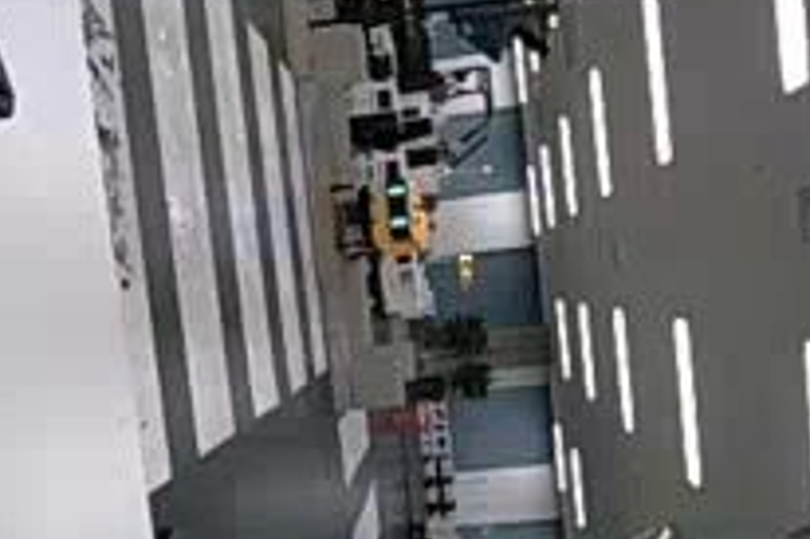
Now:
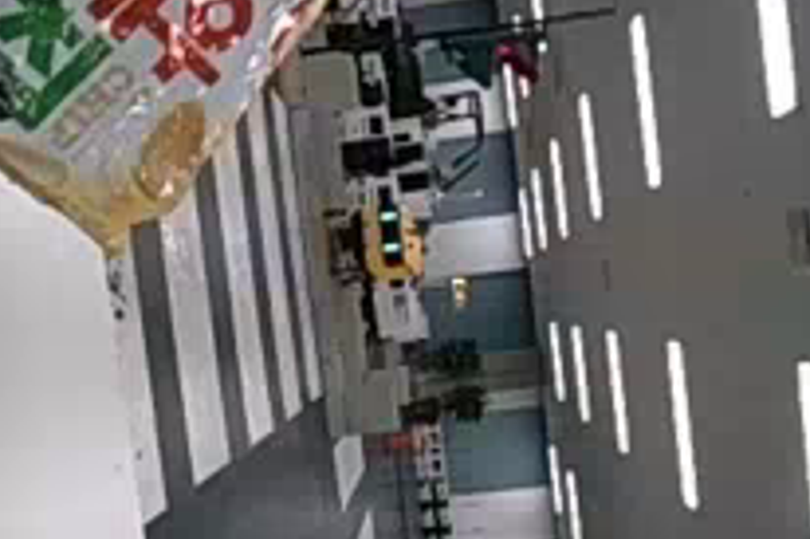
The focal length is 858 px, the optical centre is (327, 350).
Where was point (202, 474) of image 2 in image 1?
[207, 443]
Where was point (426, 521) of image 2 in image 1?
[430, 497]
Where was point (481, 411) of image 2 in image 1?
[487, 388]
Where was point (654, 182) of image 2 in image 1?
[664, 158]
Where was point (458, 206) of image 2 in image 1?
[466, 182]
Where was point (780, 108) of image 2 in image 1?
[793, 82]
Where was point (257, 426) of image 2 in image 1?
[262, 398]
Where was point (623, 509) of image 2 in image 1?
[626, 486]
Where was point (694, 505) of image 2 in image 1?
[697, 482]
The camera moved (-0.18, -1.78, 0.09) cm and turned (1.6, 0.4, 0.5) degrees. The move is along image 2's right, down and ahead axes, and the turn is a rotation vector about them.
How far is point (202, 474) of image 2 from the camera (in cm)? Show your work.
In image 1: (207, 443)
Lens distortion: small
Corrected for the turn = (207, 443) rotated by (-1.6, -0.4, -0.5) degrees = (201, 469)
Shift in y = 469 − 474 = -5 px, too small to triangulate
Depth ≈ 335.7 cm
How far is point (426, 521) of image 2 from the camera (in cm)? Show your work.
In image 1: (430, 497)
Lens distortion: small
Corrected for the turn = (430, 497) rotated by (-1.6, -0.4, -0.5) degrees = (426, 521)
Shift in x = 426 − 426 = 0 px, too small to triangulate
Depth ≈ 1172.4 cm
